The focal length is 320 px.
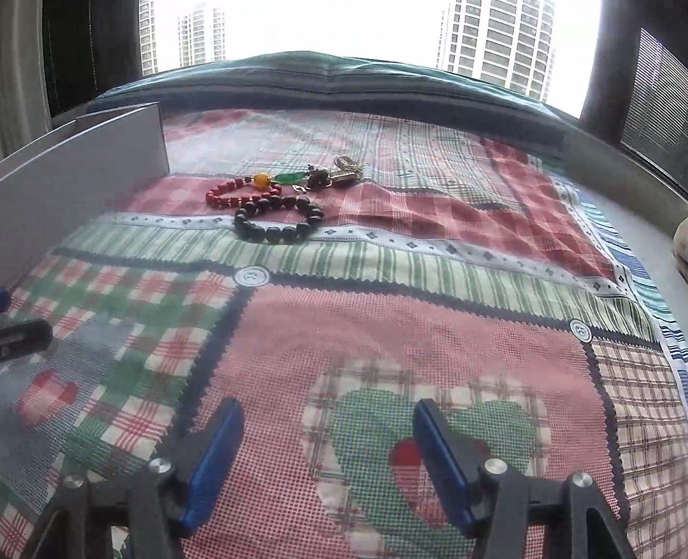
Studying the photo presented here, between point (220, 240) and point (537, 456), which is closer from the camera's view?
point (537, 456)

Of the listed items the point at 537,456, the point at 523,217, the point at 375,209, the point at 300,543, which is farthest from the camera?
the point at 523,217

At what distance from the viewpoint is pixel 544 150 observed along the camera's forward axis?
1.793 ft

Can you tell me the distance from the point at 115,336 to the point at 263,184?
0.212 metres

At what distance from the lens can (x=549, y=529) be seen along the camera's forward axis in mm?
51

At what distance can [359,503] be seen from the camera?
106 millimetres

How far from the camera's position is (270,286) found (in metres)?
0.200

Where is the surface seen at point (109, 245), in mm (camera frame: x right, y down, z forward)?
(-211, -38, 232)

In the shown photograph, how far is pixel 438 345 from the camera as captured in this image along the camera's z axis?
0.570 feet

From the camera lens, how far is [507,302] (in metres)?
0.211

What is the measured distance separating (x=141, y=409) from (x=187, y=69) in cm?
81.8

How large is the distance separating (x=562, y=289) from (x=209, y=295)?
0.280 metres

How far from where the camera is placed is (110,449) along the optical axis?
10.5 cm

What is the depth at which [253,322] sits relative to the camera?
175mm

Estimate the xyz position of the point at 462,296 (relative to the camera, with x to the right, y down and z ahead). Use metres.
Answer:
(0.081, 0.010, 0.209)

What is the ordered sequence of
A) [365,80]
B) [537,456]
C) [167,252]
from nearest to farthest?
[537,456], [167,252], [365,80]

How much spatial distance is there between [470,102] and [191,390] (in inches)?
26.25

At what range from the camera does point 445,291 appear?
8.26 inches

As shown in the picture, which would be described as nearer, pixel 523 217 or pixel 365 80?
pixel 523 217

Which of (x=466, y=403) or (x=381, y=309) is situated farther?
(x=381, y=309)

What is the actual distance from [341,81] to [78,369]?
0.631 m

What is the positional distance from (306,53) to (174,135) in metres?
0.309

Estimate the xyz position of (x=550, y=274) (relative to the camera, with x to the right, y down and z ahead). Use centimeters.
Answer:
(18.6, -1.0, 24.4)
